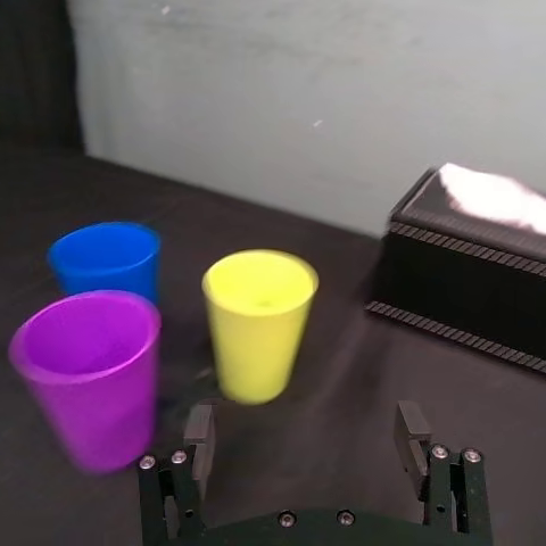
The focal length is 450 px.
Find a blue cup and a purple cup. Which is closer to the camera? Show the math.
Blue cup: pixel (108, 255), depth ≈ 31.4 cm
Purple cup: pixel (83, 355), depth ≈ 25.0 cm
Compare the depths: 25.0 < 31.4
Closer to the camera: purple cup
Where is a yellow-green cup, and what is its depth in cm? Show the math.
Pixel: (261, 290)
Edge pixels: (226, 395), (270, 250)
Span in pixels = sqrt((270 - 226)^2 + (395 - 250)^2) = 152 px
Physical span ≈ 9.9 cm
Distance from the camera = focal length * physical span / span in pixels = 450 * 9.9 / 152 = 29.3 cm
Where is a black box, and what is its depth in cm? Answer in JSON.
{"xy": [530, 298], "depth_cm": 30.5}
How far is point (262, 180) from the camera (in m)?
0.85
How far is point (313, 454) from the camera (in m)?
0.26
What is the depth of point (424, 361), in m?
0.34
